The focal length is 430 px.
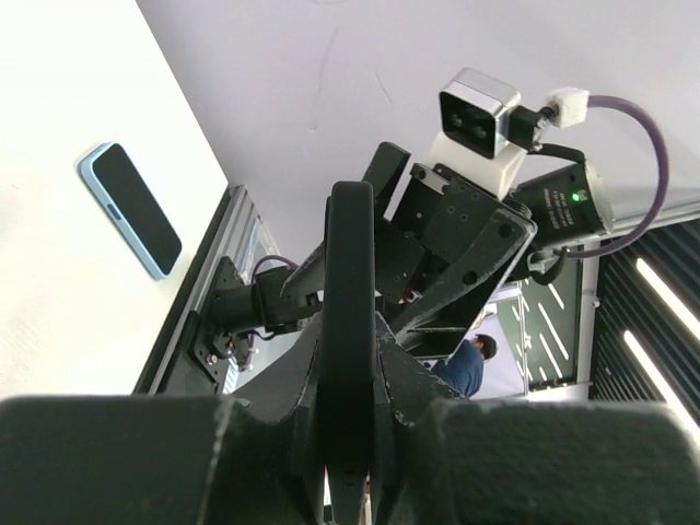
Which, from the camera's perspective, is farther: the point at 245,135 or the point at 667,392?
the point at 667,392

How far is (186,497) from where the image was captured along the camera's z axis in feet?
0.10

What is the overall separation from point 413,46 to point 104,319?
58.2cm

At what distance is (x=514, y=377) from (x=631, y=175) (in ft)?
11.43

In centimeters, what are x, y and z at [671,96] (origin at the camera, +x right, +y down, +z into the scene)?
(54.0, -29.2, 71.9)

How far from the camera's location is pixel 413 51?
0.67 m

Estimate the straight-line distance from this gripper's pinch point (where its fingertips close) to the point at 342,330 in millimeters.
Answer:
55

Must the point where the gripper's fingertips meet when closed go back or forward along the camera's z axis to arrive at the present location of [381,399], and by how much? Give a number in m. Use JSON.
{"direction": "back", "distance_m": 0.075}

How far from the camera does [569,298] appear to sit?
4.21m

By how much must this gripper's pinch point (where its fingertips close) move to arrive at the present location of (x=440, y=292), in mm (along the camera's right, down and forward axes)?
(52, -4, 97)

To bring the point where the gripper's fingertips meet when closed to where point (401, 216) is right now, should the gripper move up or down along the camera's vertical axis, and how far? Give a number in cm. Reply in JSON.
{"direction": "up", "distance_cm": 5.4}

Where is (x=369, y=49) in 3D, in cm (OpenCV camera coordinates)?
(2.6, -34.6, 67.4)

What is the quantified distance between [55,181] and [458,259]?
36.0 centimetres

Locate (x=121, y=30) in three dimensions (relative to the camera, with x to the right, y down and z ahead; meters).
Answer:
(-0.291, -0.302, 0.535)

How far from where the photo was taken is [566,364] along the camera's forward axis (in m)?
4.79

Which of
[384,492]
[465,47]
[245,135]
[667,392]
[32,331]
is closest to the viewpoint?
[384,492]

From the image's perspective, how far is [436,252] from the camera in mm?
283

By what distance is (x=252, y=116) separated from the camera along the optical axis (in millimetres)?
740

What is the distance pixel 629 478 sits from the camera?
30mm

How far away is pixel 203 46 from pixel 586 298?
4.38 metres

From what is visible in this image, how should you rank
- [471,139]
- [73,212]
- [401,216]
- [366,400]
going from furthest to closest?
[73,212] > [401,216] > [471,139] > [366,400]

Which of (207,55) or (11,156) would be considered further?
(207,55)

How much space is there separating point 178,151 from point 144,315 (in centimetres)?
26.5

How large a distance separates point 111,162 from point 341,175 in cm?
44.4

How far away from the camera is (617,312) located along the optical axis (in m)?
4.01

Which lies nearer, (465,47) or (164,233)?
(164,233)

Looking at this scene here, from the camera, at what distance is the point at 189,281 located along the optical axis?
1.851 feet
